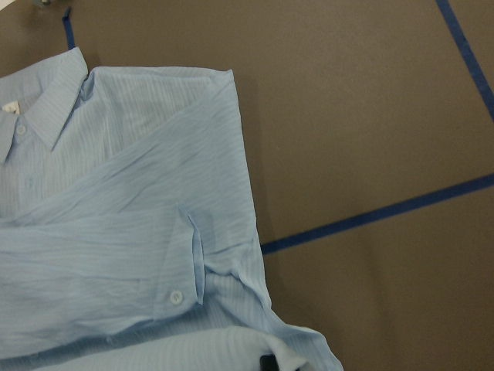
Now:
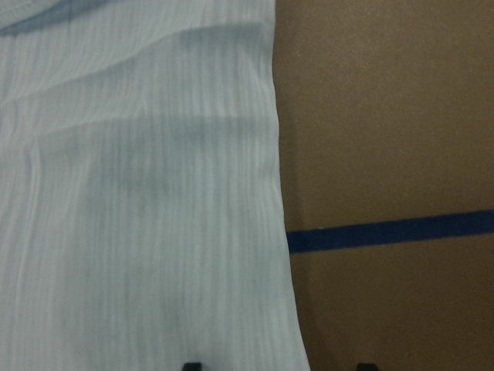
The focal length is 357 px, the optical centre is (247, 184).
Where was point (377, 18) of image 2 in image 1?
[310, 126]
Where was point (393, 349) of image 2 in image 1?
[343, 281]
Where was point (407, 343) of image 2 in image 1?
[349, 277]
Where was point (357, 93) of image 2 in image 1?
[306, 163]
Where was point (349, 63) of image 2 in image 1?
[300, 150]
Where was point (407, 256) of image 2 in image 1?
[342, 236]
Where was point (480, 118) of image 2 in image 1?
[364, 166]
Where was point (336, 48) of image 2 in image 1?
[292, 143]
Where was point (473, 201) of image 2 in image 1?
[368, 205]
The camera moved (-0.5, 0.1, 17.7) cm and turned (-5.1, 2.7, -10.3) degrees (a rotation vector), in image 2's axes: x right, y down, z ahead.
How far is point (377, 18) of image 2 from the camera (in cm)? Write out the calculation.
Same point in image 1: (310, 126)
Lens distortion: small
With the camera's turn undone = (310, 126) rotated by (5.1, -2.7, 10.3) degrees = (306, 104)
Parallax in y = 104 - 18 = 86 px
Pixels from centre = 104 - 184 = -80 px
Depth = (focal length · move down - pixels from centre · move ahead) / parallax = (357 · 0.1 - (-80) · 17.7) / 86 = (35.7 - (-1416)) / 86 = 1451.7 / 86 = 16.9 cm
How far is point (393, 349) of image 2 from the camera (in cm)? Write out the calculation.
Same point in image 1: (343, 281)
Lens distortion: small
With the camera's turn undone = (343, 281) rotated by (5.1, -2.7, 10.3) degrees = (308, 260)
Parallax in y = 260 - 349 = -89 px
Pixels from centre = 260 - 184 = 76 px
Depth = (focal length · move down - pixels from centre · move ahead) / parallax = (357 · 0.1 - 76 · 17.7) / (-89) = (35.7 - 1345.2) / (-89) = -1309.5 / (-89) = 14.7 cm
